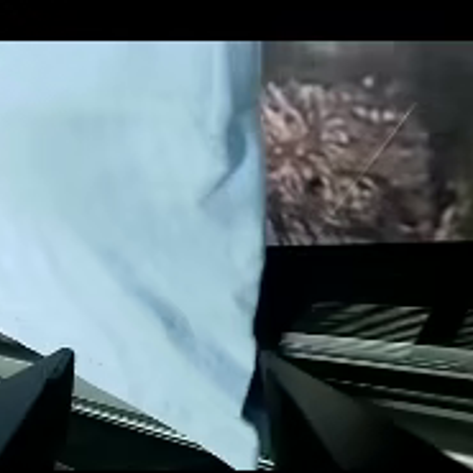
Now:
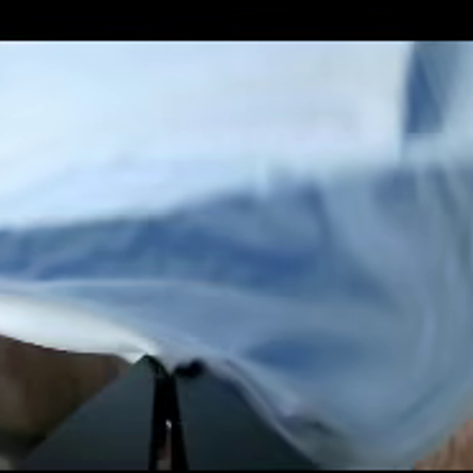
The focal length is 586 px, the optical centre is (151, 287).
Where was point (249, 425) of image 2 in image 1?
on the gripper
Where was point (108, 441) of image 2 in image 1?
on the gripper
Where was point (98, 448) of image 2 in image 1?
on the gripper
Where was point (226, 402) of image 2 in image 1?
on the gripper
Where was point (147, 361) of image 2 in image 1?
on the gripper
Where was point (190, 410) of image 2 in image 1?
on the gripper
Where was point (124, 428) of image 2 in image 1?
on the gripper
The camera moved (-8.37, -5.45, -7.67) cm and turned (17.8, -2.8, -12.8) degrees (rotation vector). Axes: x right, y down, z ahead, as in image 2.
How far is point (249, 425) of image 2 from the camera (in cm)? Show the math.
Same point in image 1: it moves with the camera, so can't triangulate
Depth ~ 11.6 cm
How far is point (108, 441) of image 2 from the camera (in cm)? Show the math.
Same point in image 1: it moves with the camera, so can't triangulate
Depth ~ 10.8 cm
